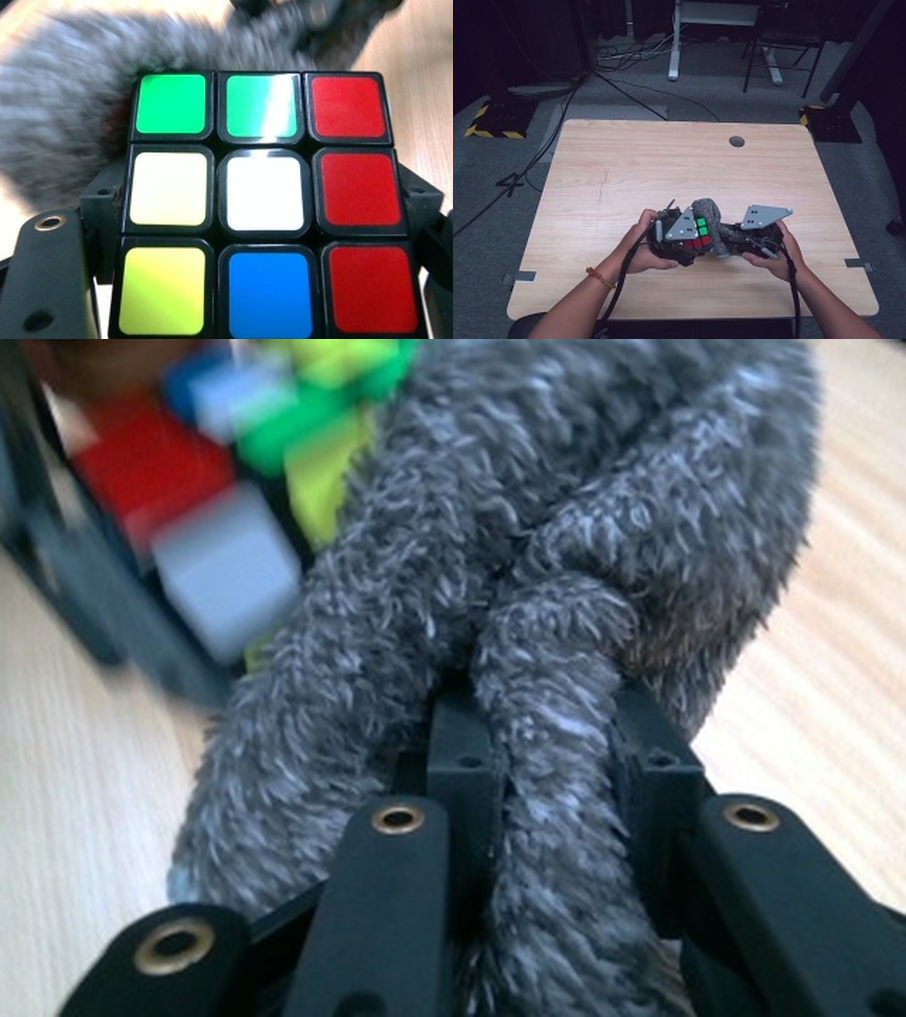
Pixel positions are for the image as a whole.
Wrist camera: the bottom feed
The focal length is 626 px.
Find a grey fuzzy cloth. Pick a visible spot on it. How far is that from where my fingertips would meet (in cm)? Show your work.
Where the fingertips would meet: at (532, 709), depth: about 11.2 cm
Grey fuzzy cloth: at (566, 546), depth: about 8.8 cm
Forward = object depth - fingertip depth = 8.8 - 11.2 = -2.4 cm
Right of the fingertips: about 0.3 cm
Down from the fingertips: about -2.4 cm
Total distance = sqrt(forward^2 + right^2 + down^2) = sqrt((-2.4)^2 + 0.3^2 + (-2.4)^2) = 3.4 cm
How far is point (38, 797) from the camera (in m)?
0.19
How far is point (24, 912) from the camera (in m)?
0.17
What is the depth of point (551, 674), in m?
0.09
